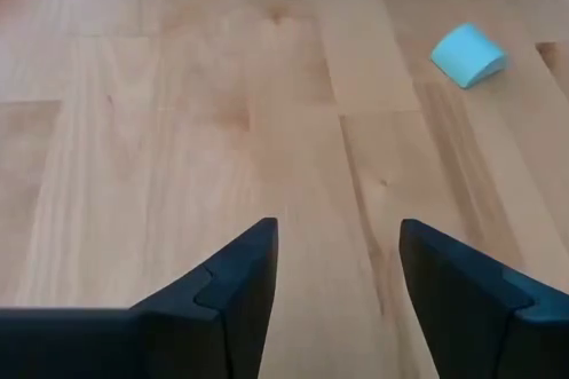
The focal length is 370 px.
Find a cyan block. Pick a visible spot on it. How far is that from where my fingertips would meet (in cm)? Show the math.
Where the fingertips would meet: pixel (339, 241), depth ~ 11.0 cm
Cyan block: pixel (468, 57), depth ~ 21.0 cm
Ahead = object depth - fingertip depth = 21.0 - 11.0 = 10.0 cm
Right of the fingertips ~ 8.3 cm
Down from the fingertips ~ -8.7 cm
Distance = sqrt(ahead**2 + right**2 + down**2) = sqrt(10.0**2 + 8.3**2 + (-8.7)**2) = 15.6 cm
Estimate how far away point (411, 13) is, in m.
0.25
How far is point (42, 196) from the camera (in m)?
0.16
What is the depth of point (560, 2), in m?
0.27
